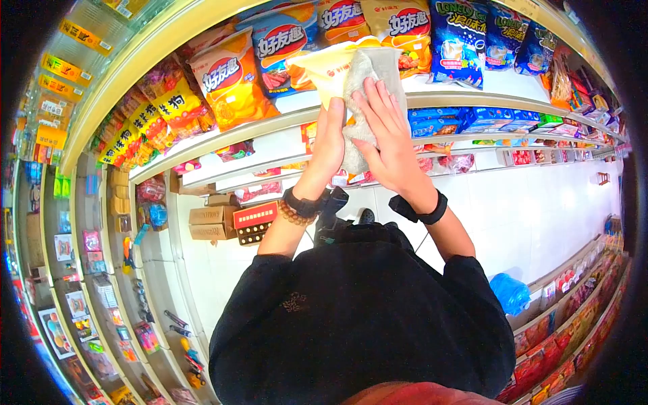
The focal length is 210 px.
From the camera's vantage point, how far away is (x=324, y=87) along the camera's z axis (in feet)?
0.800

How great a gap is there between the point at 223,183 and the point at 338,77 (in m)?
1.104

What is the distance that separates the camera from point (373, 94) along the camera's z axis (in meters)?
0.251

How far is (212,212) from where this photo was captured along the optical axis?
4.547 feet

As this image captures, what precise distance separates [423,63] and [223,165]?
0.896m

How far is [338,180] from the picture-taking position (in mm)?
1253

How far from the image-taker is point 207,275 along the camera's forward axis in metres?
1.861

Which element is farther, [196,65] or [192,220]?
[192,220]

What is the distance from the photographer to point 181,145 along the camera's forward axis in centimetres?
50.7

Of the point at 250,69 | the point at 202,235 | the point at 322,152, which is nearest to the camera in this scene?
the point at 322,152

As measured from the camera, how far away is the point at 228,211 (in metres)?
1.444

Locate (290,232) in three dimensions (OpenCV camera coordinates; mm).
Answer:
(-53, 48, 369)

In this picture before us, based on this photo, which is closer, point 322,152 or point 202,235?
point 322,152

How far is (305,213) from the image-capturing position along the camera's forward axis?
0.354 meters

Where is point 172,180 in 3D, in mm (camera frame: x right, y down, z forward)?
(-1013, -168, 1160)

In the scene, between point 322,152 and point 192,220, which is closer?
point 322,152

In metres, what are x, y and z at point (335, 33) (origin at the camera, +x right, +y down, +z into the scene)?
(0.032, -0.347, 0.312)

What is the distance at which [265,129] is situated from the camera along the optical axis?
487 millimetres

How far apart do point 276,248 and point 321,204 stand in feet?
0.394

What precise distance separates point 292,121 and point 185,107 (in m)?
0.271

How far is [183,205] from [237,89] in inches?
78.13

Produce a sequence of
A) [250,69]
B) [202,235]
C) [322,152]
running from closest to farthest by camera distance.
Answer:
1. [322,152]
2. [250,69]
3. [202,235]

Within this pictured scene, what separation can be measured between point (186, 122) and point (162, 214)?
1.749 m
